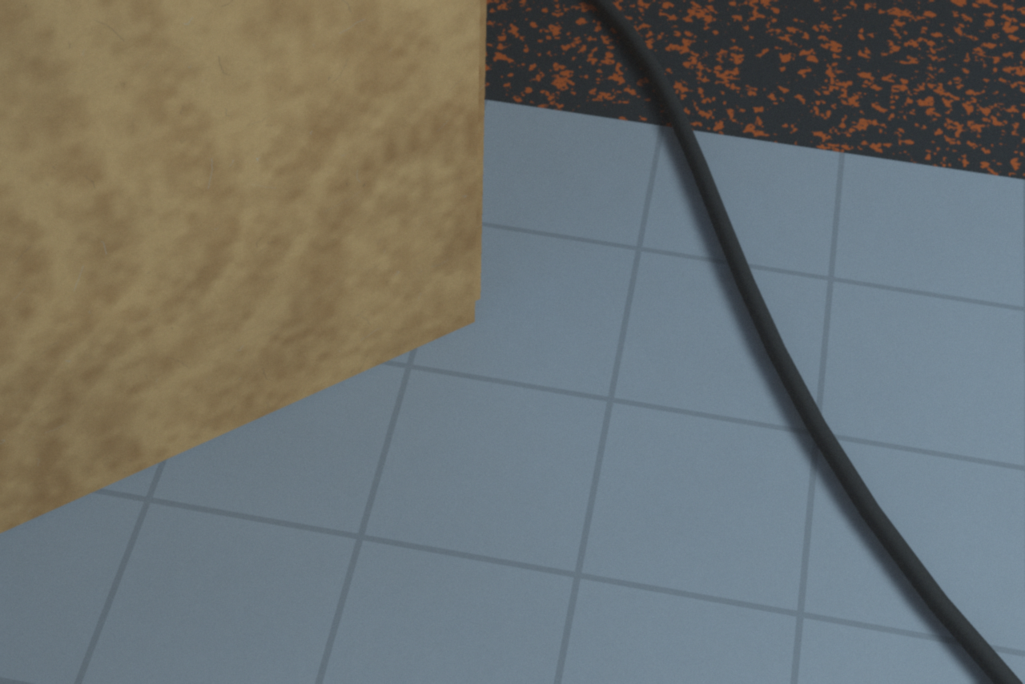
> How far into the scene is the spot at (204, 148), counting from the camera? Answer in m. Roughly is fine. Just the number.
0.23
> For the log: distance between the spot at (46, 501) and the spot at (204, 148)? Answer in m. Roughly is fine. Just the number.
0.07
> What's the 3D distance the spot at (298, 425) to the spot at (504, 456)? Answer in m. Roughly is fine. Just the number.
0.03
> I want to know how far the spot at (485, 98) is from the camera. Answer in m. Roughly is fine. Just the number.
0.33
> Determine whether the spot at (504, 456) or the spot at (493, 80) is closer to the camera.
spot at (504, 456)
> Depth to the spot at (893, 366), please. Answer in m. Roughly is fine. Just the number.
0.29
